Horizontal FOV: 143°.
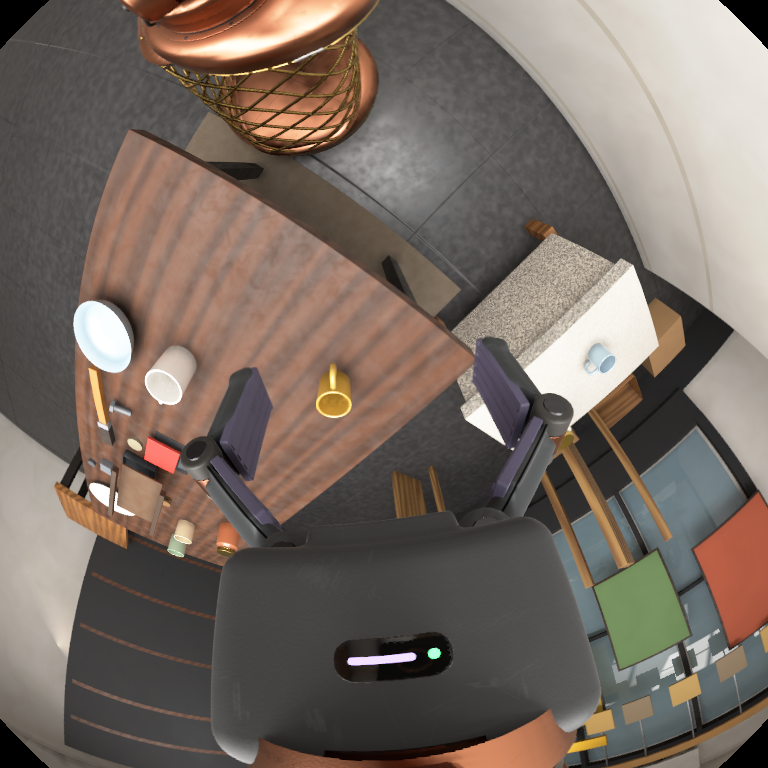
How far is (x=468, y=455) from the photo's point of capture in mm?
2222

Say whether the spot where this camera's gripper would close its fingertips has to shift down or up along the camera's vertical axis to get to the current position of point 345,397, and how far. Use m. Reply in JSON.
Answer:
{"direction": "down", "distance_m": 0.034}

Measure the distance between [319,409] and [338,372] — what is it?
0.09 meters

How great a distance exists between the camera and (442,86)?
0.79 meters

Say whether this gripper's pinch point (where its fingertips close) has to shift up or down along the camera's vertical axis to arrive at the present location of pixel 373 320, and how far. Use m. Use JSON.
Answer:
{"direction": "up", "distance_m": 0.116}

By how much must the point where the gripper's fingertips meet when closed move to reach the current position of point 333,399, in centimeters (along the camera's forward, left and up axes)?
(52.1, 10.2, -3.9)

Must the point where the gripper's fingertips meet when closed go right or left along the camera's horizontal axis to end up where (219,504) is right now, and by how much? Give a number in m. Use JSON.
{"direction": "left", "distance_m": 0.046}

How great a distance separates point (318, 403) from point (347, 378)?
0.274ft

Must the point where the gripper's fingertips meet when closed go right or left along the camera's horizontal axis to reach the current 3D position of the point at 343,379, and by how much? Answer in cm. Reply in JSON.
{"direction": "left", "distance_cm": 7.6}

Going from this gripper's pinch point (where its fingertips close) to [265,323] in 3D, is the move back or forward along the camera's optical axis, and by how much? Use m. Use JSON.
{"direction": "forward", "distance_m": 0.418}

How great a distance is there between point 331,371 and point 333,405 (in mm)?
99

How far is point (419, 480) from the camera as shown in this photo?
2.36 meters

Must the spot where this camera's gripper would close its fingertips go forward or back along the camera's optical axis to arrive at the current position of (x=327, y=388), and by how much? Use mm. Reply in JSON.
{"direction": "forward", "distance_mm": 452}

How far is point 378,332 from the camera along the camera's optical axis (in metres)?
0.59

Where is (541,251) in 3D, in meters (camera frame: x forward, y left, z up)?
(1.058, -0.642, 0.540)

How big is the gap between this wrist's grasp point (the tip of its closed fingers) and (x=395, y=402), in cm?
58.0

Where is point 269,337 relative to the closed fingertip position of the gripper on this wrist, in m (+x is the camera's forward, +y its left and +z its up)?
(0.438, 0.220, 0.087)

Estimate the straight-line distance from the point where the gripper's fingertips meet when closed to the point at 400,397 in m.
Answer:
0.57

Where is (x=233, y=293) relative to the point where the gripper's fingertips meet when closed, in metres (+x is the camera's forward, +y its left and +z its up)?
(0.370, 0.272, 0.163)

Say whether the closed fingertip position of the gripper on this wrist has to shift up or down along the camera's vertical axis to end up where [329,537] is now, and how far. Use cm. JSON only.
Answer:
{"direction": "down", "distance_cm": 3.7}
